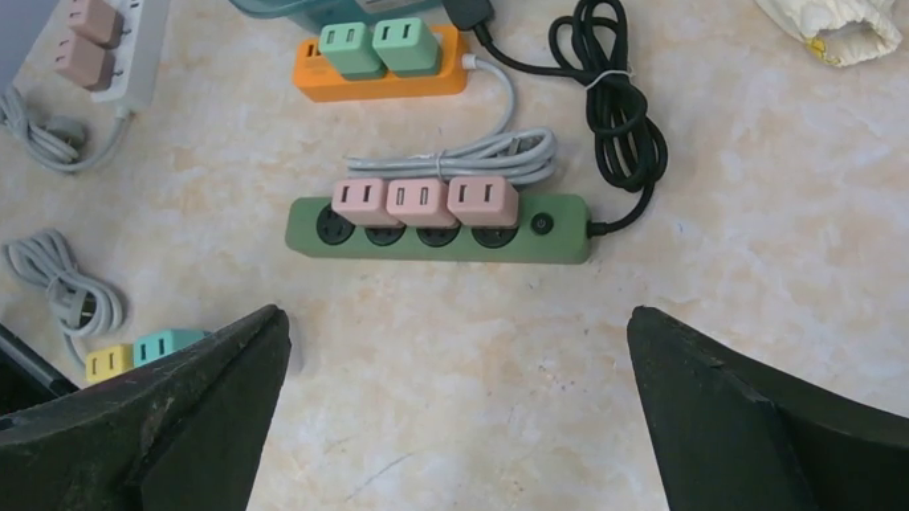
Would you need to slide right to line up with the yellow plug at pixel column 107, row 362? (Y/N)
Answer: N
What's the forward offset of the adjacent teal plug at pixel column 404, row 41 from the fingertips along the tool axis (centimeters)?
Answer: The approach-axis offset between the TCP and the adjacent teal plug at pixel column 404, row 41 is 30.8cm.
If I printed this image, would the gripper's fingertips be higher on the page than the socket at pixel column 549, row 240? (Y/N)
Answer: N.
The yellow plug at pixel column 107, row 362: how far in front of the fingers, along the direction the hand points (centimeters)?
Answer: Along the tool axis, the yellow plug at pixel column 107, row 362 sits beyond the tool tip by 13.1cm.
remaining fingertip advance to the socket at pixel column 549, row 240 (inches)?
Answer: The remaining forward travel before the fingers are even with the socket at pixel column 549, row 240 is 7.0in.
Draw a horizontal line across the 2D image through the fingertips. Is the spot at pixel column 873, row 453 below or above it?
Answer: In the 2D image, the spot at pixel column 873, row 453 is below the fingertips.
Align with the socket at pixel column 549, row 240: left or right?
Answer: The socket at pixel column 549, row 240 lies to the gripper's right.
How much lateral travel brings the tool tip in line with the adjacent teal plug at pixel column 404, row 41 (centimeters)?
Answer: Seen from the wrist camera, the adjacent teal plug at pixel column 404, row 41 is offset from the fingertips by 5.0cm left.
